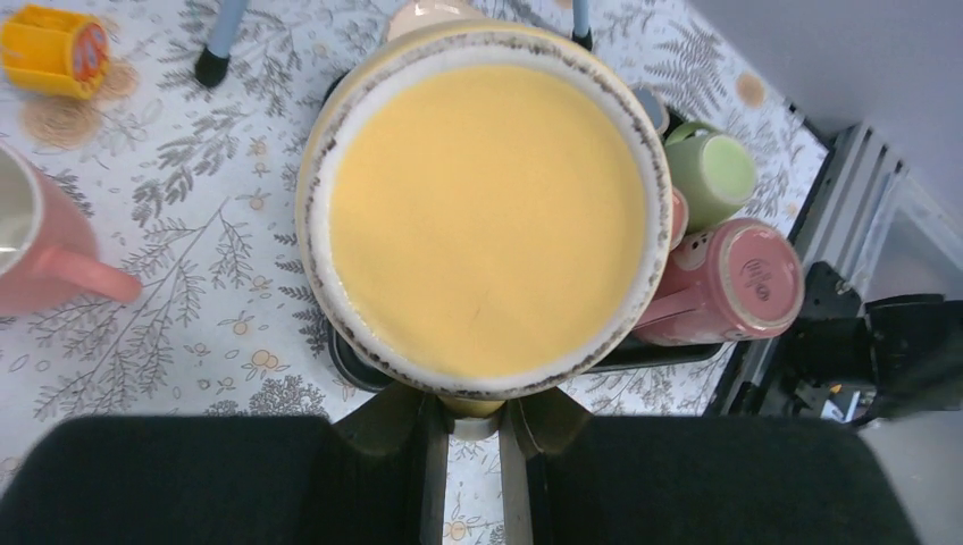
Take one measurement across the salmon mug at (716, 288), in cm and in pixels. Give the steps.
True size ≈ 7.9 cm
Edge pixels: (710, 230), (722, 340)
Size in pixels = sqrt((722 - 710)^2 + (340 - 230)^2) = 111 px
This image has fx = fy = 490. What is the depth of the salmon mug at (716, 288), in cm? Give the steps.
Depth = focal length * true size / size in pixels = 490 * 7.9 / 111 = 34.9 cm
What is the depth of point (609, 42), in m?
0.483
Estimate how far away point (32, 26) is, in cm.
27.3
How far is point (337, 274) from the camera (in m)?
0.074
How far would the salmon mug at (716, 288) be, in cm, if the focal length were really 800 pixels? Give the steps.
Depth = focal length * true size / size in pixels = 800 * 7.9 / 111 = 56.9 cm
